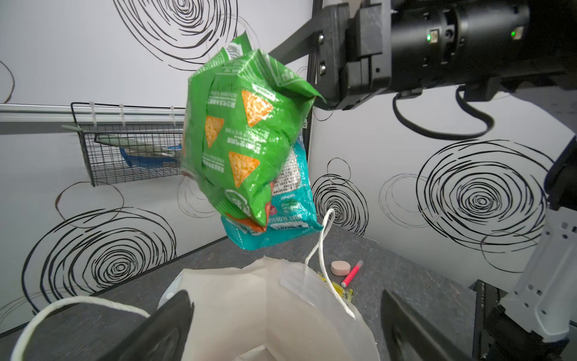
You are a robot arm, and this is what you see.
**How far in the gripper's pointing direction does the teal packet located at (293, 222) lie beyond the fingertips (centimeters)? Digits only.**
8.5

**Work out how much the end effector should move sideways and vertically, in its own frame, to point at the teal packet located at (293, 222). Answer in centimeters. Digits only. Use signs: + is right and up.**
[0.8, -2.1]

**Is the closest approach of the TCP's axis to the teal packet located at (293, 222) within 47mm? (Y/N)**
Y

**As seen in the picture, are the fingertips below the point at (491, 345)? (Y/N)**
N

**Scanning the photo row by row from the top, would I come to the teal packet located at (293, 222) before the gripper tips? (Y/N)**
Y

